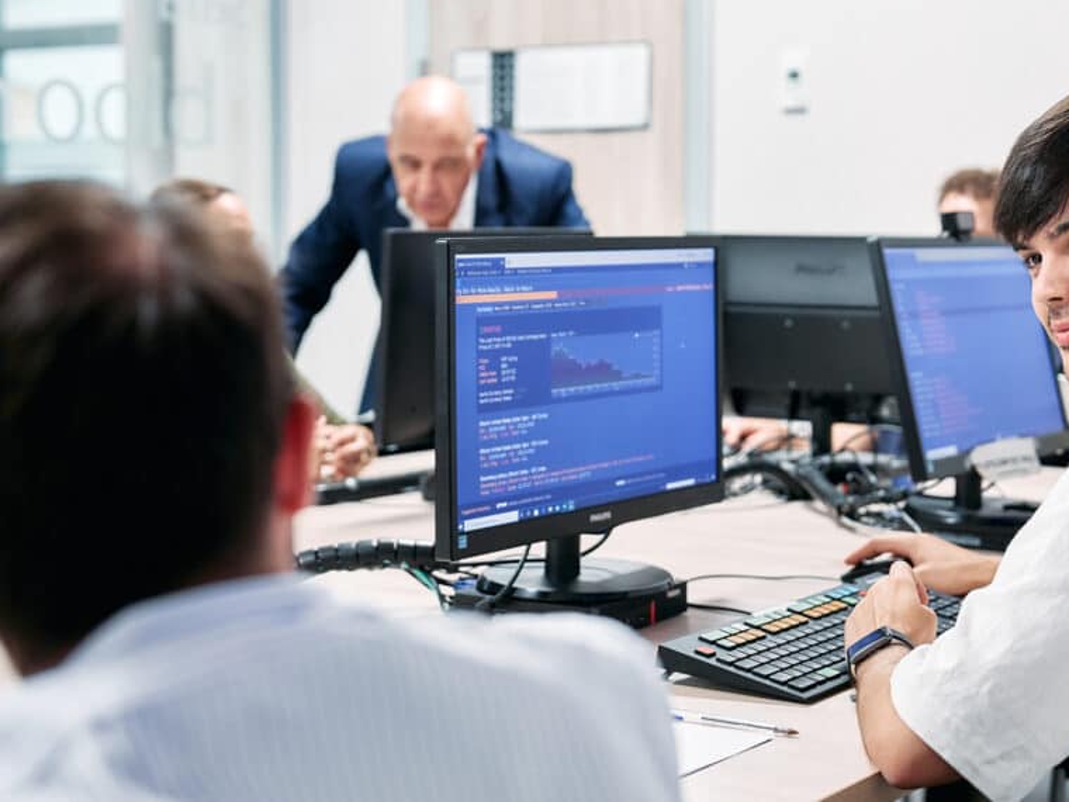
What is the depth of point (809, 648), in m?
1.729
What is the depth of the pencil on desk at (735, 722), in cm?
157.4
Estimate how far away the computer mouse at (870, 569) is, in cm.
216.8
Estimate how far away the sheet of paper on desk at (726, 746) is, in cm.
150.4
